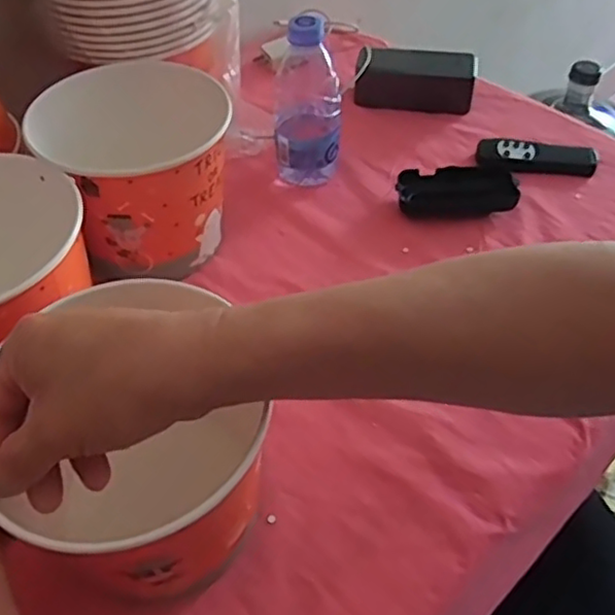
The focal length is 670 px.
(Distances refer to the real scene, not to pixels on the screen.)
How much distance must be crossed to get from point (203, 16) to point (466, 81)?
29.2 cm

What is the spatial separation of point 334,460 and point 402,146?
368 millimetres

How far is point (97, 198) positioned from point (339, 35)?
0.47 metres

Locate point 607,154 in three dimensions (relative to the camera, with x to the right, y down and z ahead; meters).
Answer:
(0.300, -0.156, 0.683)

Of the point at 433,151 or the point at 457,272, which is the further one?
the point at 433,151

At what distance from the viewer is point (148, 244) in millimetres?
544

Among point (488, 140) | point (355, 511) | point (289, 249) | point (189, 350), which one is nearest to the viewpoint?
point (189, 350)

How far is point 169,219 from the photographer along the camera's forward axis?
533 millimetres

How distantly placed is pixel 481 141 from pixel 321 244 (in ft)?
0.69

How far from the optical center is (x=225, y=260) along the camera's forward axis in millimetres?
604

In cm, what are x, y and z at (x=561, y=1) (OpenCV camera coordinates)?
(60.2, -72.9, 159.0)

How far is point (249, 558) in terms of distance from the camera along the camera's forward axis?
1.439 ft

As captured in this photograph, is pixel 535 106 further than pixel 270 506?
Yes

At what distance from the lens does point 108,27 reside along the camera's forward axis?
558 mm

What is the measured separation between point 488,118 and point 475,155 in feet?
0.26

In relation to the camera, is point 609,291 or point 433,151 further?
point 433,151

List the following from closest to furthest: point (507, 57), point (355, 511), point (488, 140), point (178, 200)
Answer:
1. point (355, 511)
2. point (178, 200)
3. point (488, 140)
4. point (507, 57)

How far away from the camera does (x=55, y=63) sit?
0.60 meters

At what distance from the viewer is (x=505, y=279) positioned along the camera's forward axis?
1.060 ft

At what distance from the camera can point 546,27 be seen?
1628 mm

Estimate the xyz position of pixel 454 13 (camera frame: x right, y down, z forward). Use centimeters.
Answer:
(33.3, -66.9, 151.1)

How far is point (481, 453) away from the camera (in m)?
0.48

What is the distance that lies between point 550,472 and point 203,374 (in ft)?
0.96
